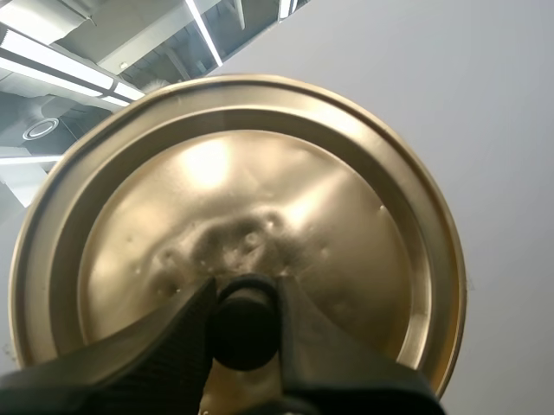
depth of pixel (18, 42)
(in m) Leave out the unit. 0.95
Give the 3D distance separating pixel (244, 36) and pixel (18, 42). (in m) Leave out the unit. 2.00
Depth-wise, which is further back, pixel (3, 118) or pixel (138, 45)? pixel (138, 45)
Which has the larger distance to the camera, pixel (189, 48) or pixel (254, 361)? pixel (189, 48)
In this photo, does pixel (131, 28) lie less than 6 meters from the point the shot was taken from? Return a boolean. True
dist pixel (3, 118) to pixel (254, 361)? (in m) Leave out the unit. 2.72
